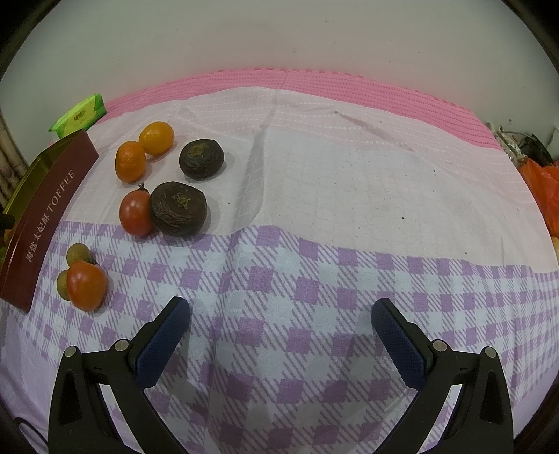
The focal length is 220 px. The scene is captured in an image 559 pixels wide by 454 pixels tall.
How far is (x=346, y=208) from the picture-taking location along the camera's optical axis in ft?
0.48

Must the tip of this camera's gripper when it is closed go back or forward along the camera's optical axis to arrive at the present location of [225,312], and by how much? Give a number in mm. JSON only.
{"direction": "back", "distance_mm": 28}

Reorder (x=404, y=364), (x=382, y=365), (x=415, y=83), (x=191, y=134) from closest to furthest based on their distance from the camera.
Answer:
1. (x=404, y=364)
2. (x=382, y=365)
3. (x=191, y=134)
4. (x=415, y=83)

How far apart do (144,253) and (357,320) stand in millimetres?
142

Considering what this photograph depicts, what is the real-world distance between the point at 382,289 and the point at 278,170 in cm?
10.8

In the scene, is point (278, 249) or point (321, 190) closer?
point (278, 249)

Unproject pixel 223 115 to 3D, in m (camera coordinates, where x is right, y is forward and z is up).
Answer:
(-0.068, 0.222, 0.146)

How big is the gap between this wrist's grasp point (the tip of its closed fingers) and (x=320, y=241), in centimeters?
4.1

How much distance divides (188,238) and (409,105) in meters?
0.39

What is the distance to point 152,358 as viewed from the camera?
0.06m

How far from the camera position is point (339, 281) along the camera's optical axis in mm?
119

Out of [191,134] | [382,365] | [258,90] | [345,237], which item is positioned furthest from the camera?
[258,90]

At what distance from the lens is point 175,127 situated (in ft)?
0.71

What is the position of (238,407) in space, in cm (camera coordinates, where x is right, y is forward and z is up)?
(-2.0, 7.7, -8.1)

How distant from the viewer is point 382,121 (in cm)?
22.7

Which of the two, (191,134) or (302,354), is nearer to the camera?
(302,354)

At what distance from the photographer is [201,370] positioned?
92 millimetres

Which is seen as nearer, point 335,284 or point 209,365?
point 209,365

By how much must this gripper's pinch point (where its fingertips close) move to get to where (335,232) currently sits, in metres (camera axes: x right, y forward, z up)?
(0.035, 0.007, 0.040)

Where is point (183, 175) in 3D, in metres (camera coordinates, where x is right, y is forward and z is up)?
(-0.083, 0.167, 0.053)

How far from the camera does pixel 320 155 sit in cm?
17.4

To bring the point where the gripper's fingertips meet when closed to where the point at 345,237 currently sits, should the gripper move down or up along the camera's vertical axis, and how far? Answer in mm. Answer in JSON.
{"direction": "up", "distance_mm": 36}

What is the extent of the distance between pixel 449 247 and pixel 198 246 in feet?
0.60

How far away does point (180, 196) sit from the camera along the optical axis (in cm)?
12.3

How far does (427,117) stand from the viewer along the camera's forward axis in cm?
25.9

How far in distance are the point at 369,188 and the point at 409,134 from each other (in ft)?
0.47

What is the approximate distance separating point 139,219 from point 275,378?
0.403 ft
